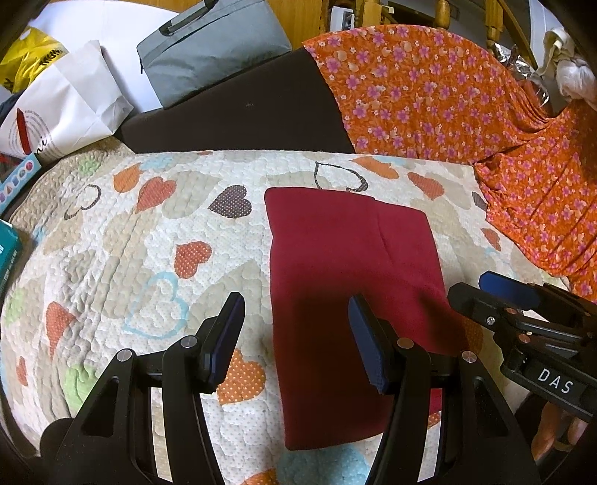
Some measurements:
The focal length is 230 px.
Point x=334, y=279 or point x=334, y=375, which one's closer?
Point x=334, y=375
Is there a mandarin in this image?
No
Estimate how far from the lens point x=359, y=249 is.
22.1 cm
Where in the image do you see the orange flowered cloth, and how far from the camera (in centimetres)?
x=466, y=97, 37.8 cm
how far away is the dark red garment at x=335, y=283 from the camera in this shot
19.6 cm
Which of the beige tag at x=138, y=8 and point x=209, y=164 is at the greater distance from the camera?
This photo doesn't show any beige tag.
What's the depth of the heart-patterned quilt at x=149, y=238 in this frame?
30.6 cm
